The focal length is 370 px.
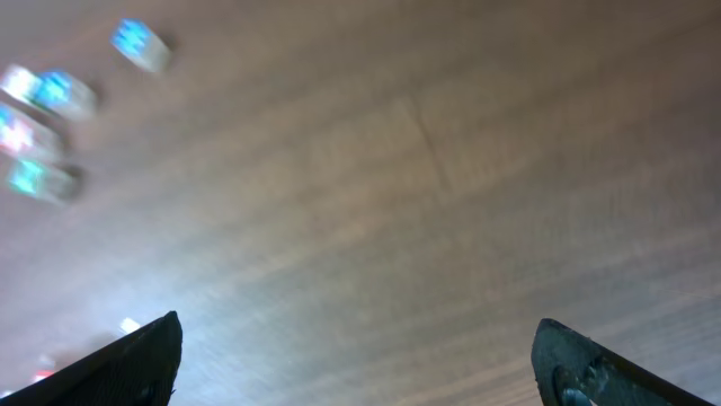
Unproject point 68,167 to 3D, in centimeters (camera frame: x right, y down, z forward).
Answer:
(-30.0, -3.6, 37.5)

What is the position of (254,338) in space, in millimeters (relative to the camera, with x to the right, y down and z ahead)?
(-80, 106, 282)

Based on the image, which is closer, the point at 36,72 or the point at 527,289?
the point at 527,289

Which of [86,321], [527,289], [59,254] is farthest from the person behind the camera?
[59,254]

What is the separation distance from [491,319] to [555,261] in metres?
0.061

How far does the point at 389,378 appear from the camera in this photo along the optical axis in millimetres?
254

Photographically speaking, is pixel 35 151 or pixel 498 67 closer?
pixel 498 67

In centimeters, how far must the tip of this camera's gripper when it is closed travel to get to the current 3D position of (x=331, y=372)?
19.1

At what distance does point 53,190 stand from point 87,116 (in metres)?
0.089

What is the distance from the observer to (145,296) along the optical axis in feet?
1.022

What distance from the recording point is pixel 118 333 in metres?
0.306

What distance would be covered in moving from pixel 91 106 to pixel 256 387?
1.135 ft

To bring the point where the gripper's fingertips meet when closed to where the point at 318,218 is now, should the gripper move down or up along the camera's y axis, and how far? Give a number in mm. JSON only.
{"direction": "up", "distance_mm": 21}

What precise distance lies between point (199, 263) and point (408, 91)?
0.761 feet

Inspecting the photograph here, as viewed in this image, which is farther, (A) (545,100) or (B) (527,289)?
(A) (545,100)

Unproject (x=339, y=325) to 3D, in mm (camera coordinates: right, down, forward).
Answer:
(-13, 92, 272)

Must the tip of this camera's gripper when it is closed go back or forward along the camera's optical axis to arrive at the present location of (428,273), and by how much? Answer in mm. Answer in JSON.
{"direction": "forward", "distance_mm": 175}

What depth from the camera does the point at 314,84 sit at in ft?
1.122

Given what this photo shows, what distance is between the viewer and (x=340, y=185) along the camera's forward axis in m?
0.305

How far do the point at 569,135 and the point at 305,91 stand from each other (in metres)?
0.226

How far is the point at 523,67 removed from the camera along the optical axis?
0.994ft

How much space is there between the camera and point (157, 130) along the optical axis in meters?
0.365

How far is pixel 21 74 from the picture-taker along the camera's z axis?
38.7 cm

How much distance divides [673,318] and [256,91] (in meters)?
0.371

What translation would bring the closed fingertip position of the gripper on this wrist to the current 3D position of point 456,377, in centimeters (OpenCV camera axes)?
(6.8, 8.4, 15.1)

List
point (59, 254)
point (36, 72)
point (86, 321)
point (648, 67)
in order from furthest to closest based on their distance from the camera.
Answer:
point (36, 72)
point (59, 254)
point (86, 321)
point (648, 67)

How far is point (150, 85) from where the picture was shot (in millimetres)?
386
